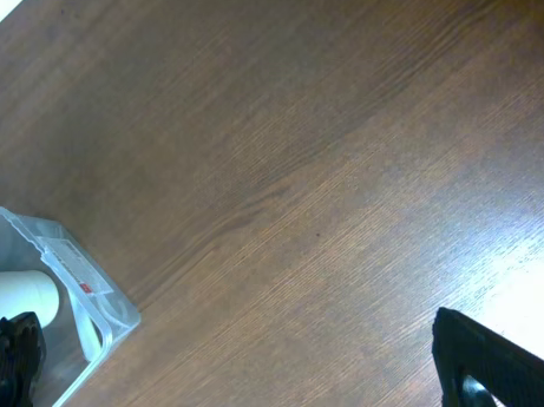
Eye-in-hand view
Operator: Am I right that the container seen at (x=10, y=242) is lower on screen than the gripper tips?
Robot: no
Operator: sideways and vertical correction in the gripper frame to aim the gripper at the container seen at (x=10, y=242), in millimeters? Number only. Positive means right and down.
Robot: -249, 159
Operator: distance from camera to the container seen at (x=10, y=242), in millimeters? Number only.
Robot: 432
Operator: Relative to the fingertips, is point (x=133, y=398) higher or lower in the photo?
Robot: lower
